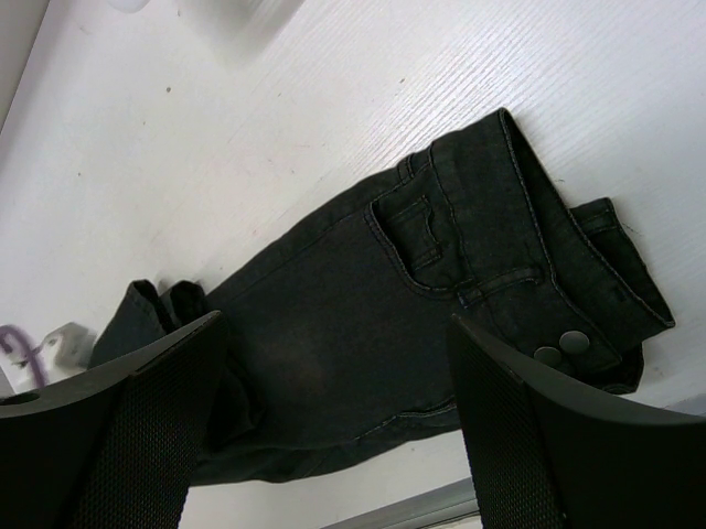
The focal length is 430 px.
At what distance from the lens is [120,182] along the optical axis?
1.709 feet

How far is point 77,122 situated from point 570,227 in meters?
0.578

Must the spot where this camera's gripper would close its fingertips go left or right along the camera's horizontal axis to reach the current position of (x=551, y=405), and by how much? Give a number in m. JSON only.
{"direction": "right", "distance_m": 0.040}

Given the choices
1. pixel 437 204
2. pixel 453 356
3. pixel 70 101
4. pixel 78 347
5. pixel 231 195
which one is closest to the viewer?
pixel 453 356

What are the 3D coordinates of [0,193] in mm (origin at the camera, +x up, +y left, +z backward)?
(122, 554, -671)

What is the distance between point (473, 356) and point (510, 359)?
0.016 metres

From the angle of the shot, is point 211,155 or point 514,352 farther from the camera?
point 211,155

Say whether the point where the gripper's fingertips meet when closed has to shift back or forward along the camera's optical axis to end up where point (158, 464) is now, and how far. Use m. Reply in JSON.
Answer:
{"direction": "back", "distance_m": 0.053}

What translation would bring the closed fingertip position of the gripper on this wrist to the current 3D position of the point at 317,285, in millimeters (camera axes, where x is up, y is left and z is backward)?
(4, 26, -233)

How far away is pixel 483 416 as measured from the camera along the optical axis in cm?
10.7

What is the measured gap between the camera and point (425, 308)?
1.054ft

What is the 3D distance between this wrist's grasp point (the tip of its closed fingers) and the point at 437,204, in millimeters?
178

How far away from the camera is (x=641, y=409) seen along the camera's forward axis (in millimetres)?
72

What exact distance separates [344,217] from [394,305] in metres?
0.081

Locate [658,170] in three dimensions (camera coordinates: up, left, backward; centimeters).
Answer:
(6.2, -18.7, -26.2)

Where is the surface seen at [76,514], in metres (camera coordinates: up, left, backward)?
(-0.041, 0.046, -0.071)

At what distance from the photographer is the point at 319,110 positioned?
1.209 ft

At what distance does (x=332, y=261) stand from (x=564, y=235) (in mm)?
180

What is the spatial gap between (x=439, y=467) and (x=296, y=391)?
0.488 feet

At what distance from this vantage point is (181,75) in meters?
0.438

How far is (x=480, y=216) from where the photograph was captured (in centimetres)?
28.5

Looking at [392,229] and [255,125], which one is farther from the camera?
[255,125]

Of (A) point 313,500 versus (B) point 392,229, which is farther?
(A) point 313,500

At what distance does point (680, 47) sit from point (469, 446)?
0.883 feet

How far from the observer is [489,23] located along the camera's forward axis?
29.2cm

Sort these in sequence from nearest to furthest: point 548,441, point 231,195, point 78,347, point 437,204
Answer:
1. point 548,441
2. point 437,204
3. point 78,347
4. point 231,195

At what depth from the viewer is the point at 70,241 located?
604 millimetres
